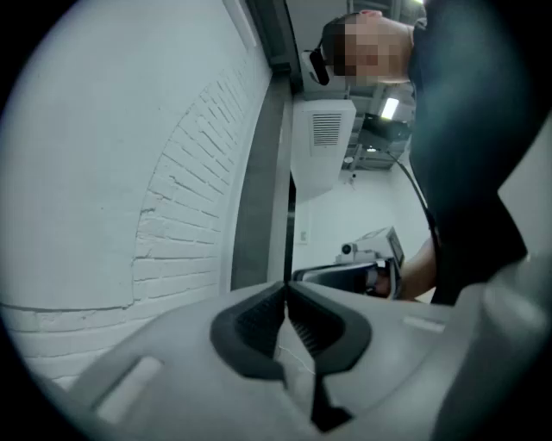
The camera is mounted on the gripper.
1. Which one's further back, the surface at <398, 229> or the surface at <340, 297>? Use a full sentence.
Of the surface at <398, 229> and the surface at <340, 297>, the one sitting further away is the surface at <398, 229>.
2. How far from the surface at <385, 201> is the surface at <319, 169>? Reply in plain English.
Straight-line distance, the surface at <319, 169> to the surface at <385, 201>: 242.3 centimetres.
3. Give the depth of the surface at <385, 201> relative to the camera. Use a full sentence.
Along the camera's viewing axis, the surface at <385, 201> is 319.6 centimetres out.
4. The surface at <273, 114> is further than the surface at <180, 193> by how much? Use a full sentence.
Relative to the camera, the surface at <273, 114> is deeper than the surface at <180, 193> by 46.7 centimetres.
